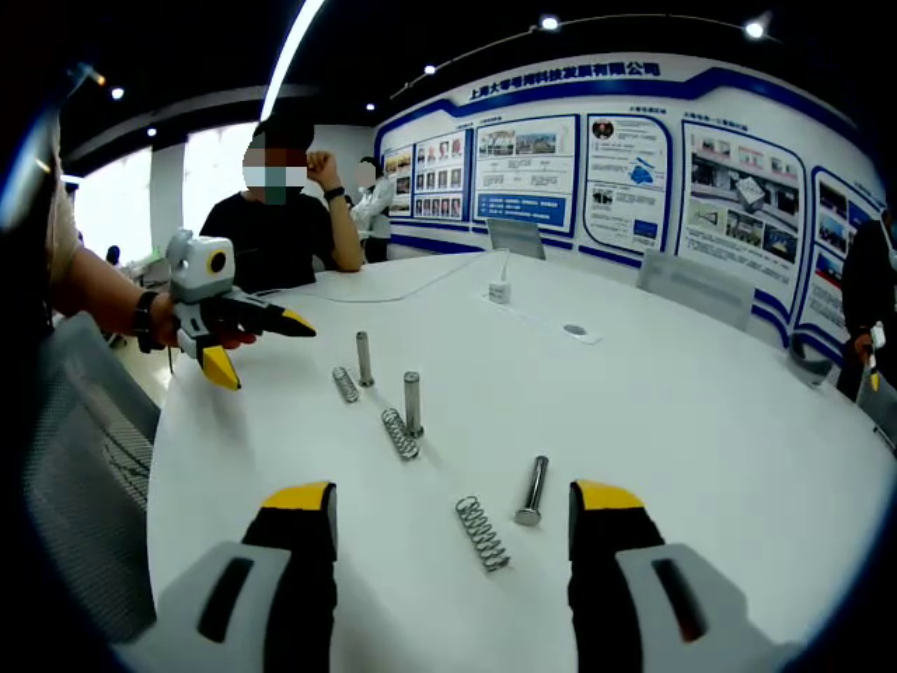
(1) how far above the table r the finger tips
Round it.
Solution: 6cm
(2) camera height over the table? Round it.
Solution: 17cm
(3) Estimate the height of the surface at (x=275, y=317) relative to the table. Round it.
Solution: 7cm
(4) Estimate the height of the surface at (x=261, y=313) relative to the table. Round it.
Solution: 7cm
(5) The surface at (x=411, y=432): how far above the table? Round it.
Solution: 0cm
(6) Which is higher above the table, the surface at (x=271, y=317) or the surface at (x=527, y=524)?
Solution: the surface at (x=271, y=317)
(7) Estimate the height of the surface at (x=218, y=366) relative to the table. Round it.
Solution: 7cm
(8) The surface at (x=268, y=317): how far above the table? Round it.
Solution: 7cm
